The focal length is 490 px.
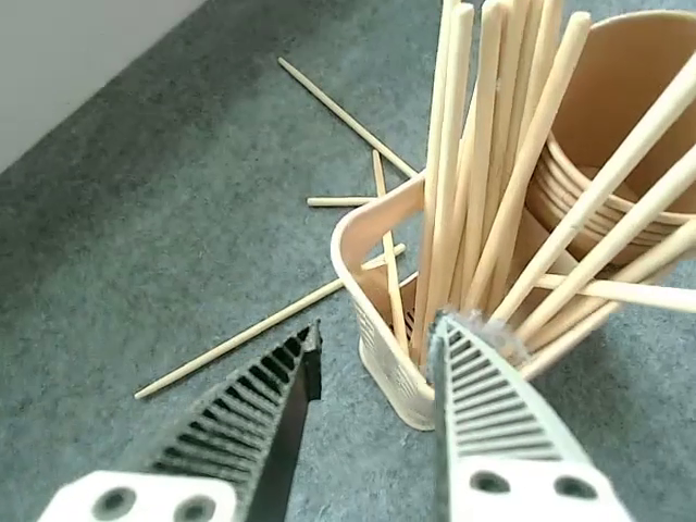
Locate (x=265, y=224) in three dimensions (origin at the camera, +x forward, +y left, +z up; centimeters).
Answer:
(34.4, 5.7, 2.6)

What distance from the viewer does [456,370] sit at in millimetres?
107

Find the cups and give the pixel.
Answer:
[609, 131]

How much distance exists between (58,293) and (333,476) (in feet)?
0.726

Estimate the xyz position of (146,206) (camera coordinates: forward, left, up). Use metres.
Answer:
(0.357, 0.146, 0.040)

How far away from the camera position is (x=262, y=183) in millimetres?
357

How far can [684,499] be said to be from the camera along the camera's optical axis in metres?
0.258

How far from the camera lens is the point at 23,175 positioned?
37.6 cm

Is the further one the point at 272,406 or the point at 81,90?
the point at 81,90

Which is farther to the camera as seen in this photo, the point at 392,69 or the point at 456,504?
the point at 392,69

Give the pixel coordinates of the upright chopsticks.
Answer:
(479, 163)

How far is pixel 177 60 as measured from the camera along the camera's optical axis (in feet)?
1.345

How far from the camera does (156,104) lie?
39.3cm

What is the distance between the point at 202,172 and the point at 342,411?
20.1 centimetres

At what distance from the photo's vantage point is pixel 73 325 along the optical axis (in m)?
0.325

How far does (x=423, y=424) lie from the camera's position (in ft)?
0.920

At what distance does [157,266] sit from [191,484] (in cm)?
28.5

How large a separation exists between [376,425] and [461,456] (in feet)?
0.697

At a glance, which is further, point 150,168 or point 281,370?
point 150,168
